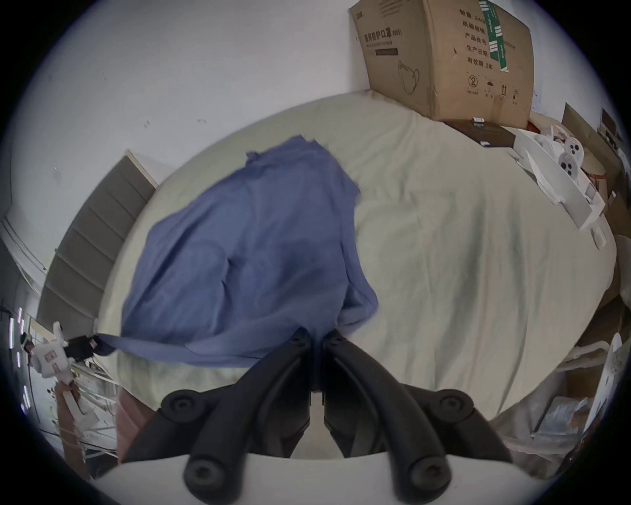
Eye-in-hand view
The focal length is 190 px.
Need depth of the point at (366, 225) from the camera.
24.5cm.

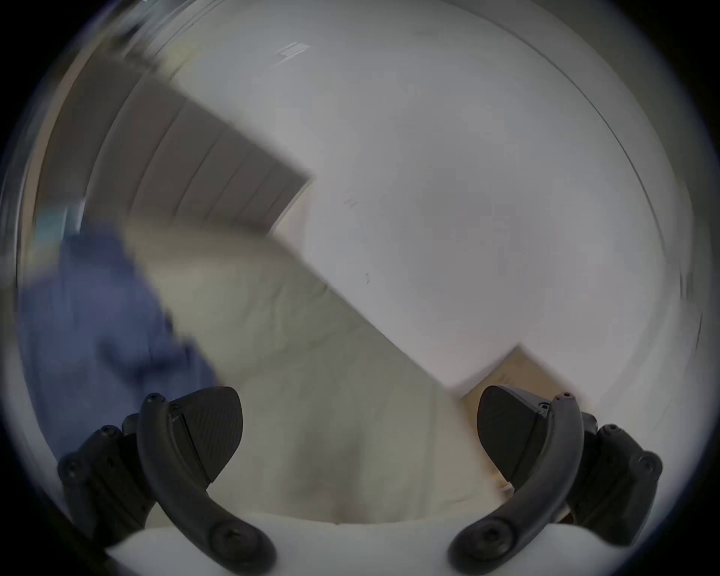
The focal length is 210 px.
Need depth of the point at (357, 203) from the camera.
104.6cm.

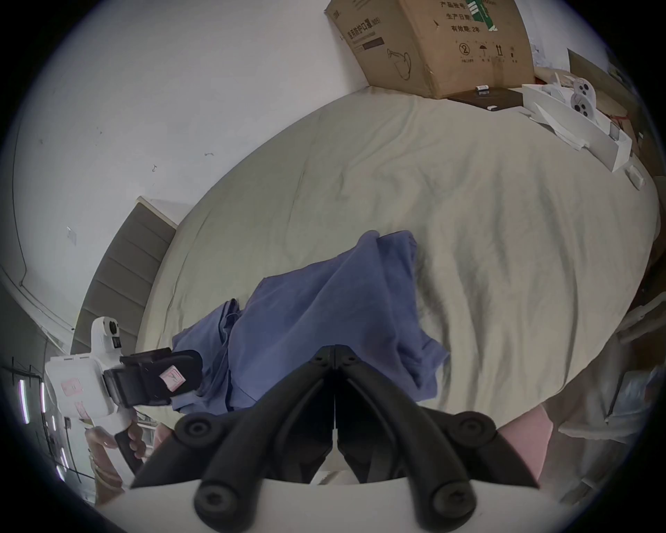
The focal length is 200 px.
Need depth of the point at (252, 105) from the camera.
71.5cm.

